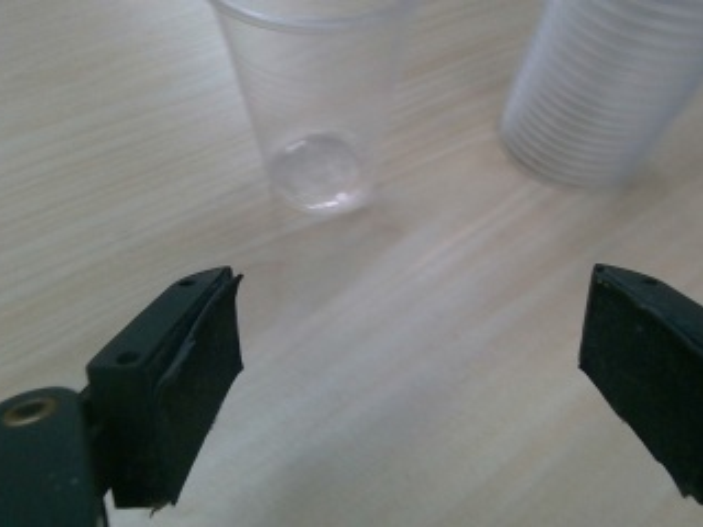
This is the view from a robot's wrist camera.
Tell me the distance from the camera to pixel column 431, row 128. (Unit: cm) -> around 23.8 centimetres
Give me the depth of pixel column 517, row 106. (Unit: cm) -> around 21.5 centimetres
What is the distance between the camera and pixel column 550, row 455 (cm)? -> around 16.0 centimetres
